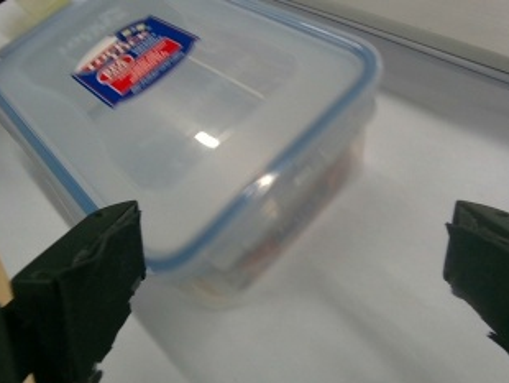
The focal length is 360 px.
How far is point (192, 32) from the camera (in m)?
0.167
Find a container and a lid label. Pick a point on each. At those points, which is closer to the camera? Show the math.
Container: at (186, 106), depth ~ 14.4 cm
Lid label: at (137, 55), depth ~ 16.5 cm
Comparison: 14.4 < 16.5
Answer: container
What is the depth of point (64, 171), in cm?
14.1
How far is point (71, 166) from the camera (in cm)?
14.1
